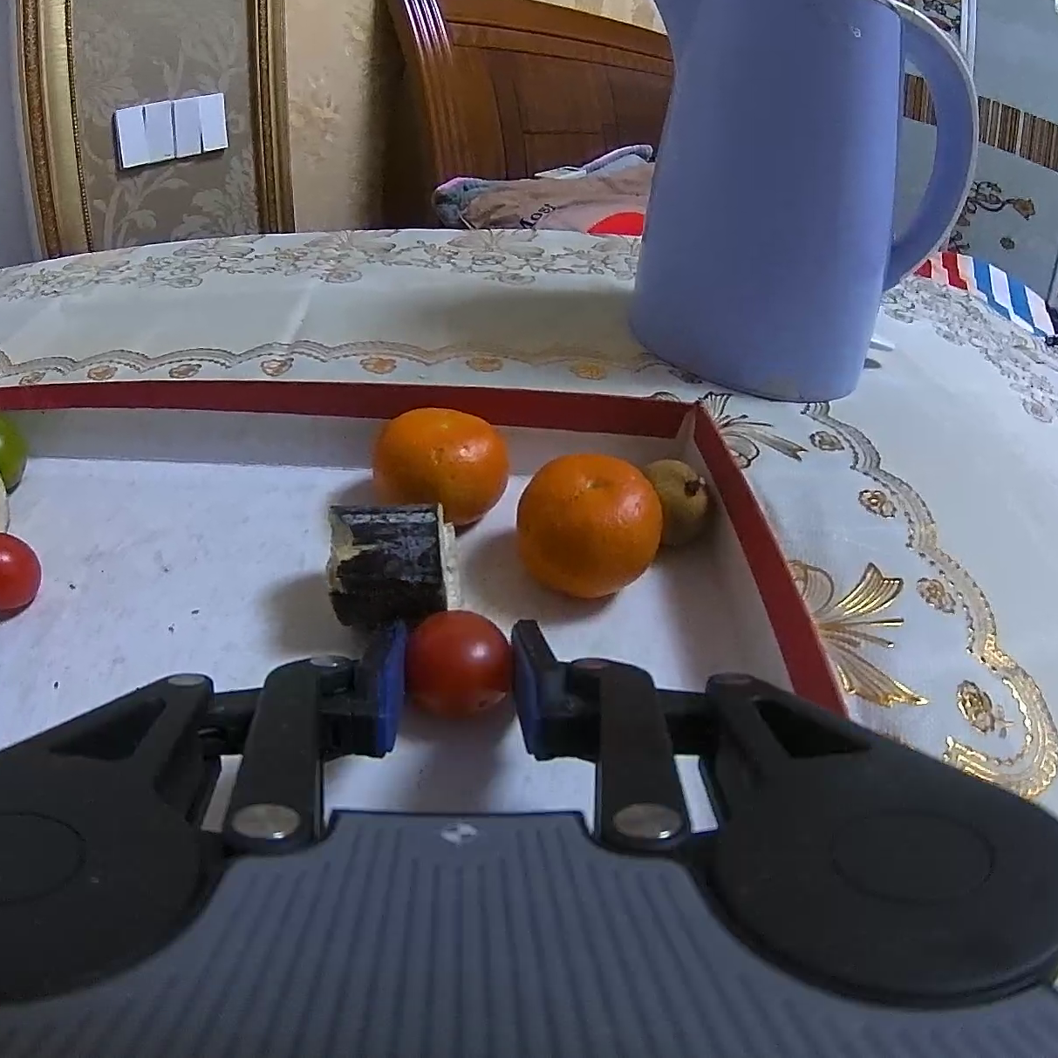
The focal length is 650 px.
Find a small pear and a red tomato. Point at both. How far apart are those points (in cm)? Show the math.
Small pear: pixel (685, 496), depth ≈ 20.0 cm
Red tomato: pixel (458, 665), depth ≈ 13.0 cm
Gap in the image plane ≈ 8.0 cm
Depth gap = 20.0 - 13.0 = 7.0 cm
Total distance = √(gap in the image plane² + depth gap²) = √(8.0² + 7.0²) = 10.6 cm
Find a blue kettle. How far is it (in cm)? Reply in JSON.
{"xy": [768, 252], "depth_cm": 28.6}
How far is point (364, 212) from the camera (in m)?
1.148
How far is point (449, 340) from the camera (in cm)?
35.3
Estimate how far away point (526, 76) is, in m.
1.163
